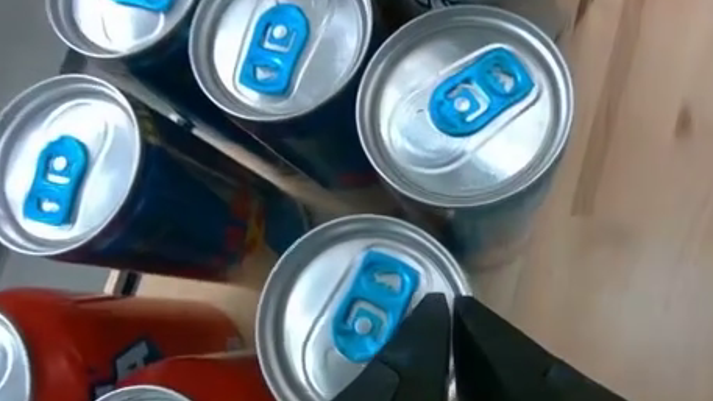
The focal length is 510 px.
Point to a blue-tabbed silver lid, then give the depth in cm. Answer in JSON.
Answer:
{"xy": [364, 305], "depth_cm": 11.5}

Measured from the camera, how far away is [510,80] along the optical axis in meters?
0.118

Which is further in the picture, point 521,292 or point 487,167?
point 521,292

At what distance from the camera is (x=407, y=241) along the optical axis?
0.383 feet

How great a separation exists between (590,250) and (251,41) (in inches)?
8.56

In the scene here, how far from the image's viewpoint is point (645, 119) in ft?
0.913

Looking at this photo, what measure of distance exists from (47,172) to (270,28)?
72mm

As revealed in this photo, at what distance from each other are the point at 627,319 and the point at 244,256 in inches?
7.97

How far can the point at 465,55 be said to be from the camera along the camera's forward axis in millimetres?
122

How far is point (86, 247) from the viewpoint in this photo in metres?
0.138

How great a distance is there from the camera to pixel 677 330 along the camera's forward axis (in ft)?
0.817

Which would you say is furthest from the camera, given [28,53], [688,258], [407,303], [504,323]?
[28,53]

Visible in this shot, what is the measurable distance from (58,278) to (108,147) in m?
1.432

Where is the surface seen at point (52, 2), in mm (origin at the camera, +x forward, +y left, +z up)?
(160, 89, 58)

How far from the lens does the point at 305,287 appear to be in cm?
12.0

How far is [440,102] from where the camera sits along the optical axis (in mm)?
121

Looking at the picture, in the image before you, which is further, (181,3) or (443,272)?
(181,3)

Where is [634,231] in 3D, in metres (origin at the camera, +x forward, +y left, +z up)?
(0.266, -0.154, -0.017)
